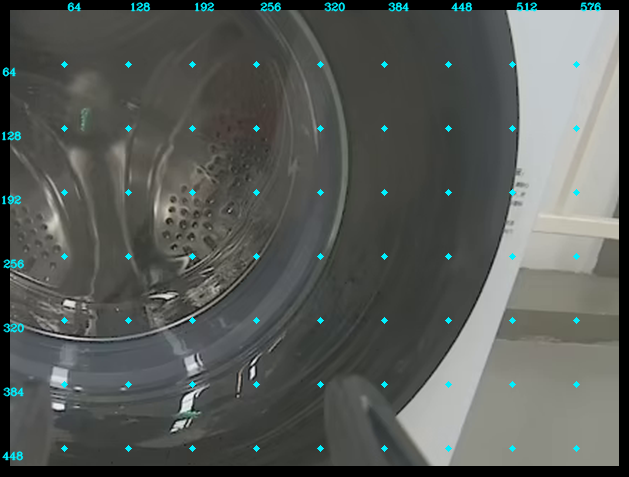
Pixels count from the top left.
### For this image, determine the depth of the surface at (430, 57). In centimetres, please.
44.3 cm

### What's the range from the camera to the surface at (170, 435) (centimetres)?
48.6 cm

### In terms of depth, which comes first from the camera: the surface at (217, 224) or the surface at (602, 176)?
the surface at (217, 224)

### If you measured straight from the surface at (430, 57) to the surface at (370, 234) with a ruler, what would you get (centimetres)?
12.0 cm

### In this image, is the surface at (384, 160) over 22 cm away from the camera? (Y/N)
Y

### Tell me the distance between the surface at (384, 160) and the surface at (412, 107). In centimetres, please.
3.8 cm

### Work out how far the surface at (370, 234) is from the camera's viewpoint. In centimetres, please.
49.9 cm

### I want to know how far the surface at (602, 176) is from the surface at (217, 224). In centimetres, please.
143.4 cm

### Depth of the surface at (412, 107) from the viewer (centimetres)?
46.0 cm

